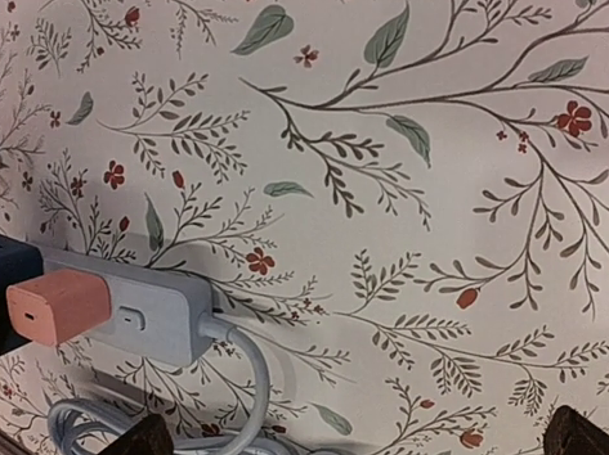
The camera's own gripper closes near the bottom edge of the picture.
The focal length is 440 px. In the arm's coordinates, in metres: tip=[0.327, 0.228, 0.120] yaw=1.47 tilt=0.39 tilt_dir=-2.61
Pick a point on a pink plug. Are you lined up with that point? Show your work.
Pink plug: at (56, 307)
Spot straight below the gripper: (413, 299)
Offset right in the image: about -0.156 m
Offset up in the image: about 0.003 m
Image right, in the arm's axes = (cos(yaw), sin(yaw)) = (cos(1.47), sin(1.47)) = (0.101, 0.995)
Image up, in the arm's axes = (-sin(yaw), cos(yaw)) = (-0.995, 0.101)
Move = offset right * image right + offset up * image up = -0.156 * (0.101, 0.995) + 0.003 * (-0.995, 0.101) = (-0.019, -0.155) m
Goal = tip + move = (0.327, 0.228) + (-0.019, -0.155) = (0.308, 0.073) m
Distance to move = sqrt((-0.019)^2 + (-0.155)^2) = 0.156 m
Lined up (within 0.02 m)? 0.156 >= 0.02, so no
